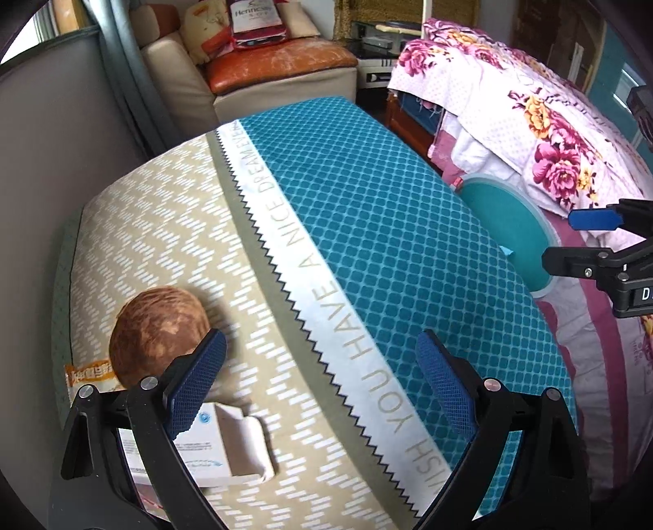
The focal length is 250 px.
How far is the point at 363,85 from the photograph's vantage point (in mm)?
1143

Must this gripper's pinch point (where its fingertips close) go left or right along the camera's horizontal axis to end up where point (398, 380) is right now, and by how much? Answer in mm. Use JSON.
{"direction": "right", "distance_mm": 62}

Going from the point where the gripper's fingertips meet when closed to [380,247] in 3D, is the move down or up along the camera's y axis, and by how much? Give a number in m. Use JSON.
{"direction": "up", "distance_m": 0.051}

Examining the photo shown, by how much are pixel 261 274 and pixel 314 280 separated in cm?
4.9

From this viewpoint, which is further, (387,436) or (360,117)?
(360,117)

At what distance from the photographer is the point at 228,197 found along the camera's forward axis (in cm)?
26.9

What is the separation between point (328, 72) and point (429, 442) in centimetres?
116.0

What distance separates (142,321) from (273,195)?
0.189m

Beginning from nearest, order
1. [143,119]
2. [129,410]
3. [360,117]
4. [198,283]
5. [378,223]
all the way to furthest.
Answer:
[129,410] < [198,283] < [378,223] < [360,117] < [143,119]

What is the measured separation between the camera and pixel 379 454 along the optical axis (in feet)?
0.481

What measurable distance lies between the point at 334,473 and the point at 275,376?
92 mm

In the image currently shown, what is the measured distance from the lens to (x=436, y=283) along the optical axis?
209mm

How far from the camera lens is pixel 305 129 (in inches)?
12.98

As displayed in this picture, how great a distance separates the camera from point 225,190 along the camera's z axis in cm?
27.5

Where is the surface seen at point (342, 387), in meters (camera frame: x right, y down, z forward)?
(0.018, 0.093, 0.173)

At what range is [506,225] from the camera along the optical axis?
15.40 inches

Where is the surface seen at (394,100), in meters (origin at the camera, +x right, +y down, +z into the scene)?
(0.268, -0.589, 0.726)

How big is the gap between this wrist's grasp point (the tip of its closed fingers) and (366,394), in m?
0.082

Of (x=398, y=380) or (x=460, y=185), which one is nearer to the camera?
(x=398, y=380)

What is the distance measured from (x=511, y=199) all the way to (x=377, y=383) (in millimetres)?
418

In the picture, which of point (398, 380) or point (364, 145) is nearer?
point (398, 380)

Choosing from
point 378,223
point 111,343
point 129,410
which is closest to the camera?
point 129,410

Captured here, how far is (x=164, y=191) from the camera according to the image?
28.8 centimetres

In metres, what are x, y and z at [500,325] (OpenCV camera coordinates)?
(0.170, 0.056, 0.185)

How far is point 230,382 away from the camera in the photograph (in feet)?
0.582

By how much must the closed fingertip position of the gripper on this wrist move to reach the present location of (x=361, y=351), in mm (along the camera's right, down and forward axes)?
(33, 32, 55)

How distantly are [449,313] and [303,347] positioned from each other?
127 millimetres
